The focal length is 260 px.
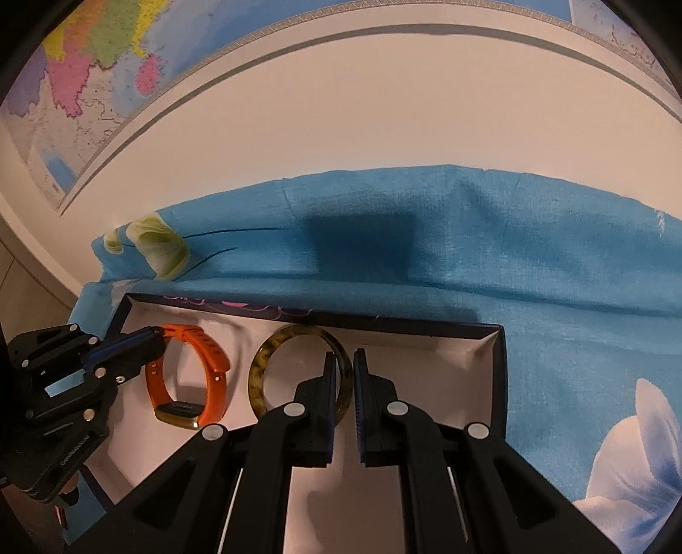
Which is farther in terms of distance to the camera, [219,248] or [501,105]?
[219,248]

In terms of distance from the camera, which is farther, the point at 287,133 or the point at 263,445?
the point at 287,133

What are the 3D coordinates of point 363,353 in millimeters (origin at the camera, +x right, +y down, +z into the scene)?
(9, 25, 111)

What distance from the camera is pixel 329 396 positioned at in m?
0.086

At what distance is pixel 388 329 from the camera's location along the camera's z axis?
0.121 meters

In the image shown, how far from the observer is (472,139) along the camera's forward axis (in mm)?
123

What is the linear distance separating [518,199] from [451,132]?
5.8cm

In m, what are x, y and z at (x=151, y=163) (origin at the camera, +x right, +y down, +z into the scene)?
(-0.183, -0.127, 0.178)

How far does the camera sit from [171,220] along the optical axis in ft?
0.721

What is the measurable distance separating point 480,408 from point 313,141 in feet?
0.601

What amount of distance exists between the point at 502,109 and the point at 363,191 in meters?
0.105

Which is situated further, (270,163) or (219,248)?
(219,248)

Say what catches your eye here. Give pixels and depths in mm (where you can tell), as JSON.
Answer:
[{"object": "tortoiseshell bangle", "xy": [260, 362]}, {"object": "watch", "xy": [213, 362], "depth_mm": 128}, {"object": "blue floral cloth", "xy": [554, 298]}]

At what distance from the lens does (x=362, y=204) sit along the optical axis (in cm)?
16.1

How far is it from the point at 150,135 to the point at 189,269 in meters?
0.162

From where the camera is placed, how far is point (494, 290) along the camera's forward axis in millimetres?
165

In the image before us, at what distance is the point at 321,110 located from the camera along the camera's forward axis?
0.130 meters

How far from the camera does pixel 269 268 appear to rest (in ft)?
0.728
